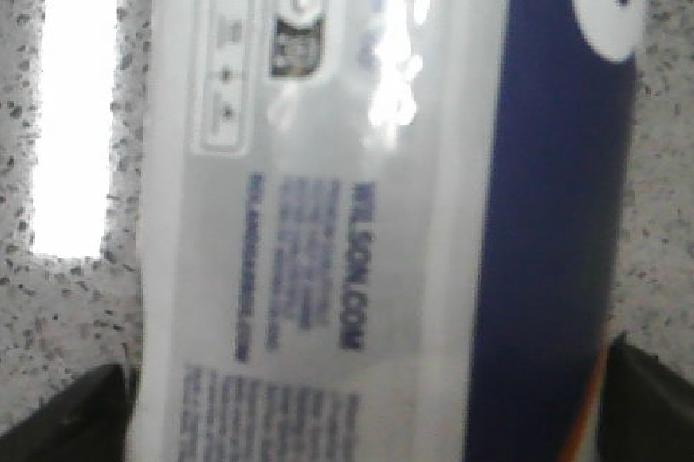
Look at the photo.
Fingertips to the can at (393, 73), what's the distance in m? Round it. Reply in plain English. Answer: Straight-line range from the fingertips to the can at (393, 73): 0.06 meters.
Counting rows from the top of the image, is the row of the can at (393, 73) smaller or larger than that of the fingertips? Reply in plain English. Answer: The row number is smaller for the can at (393, 73).
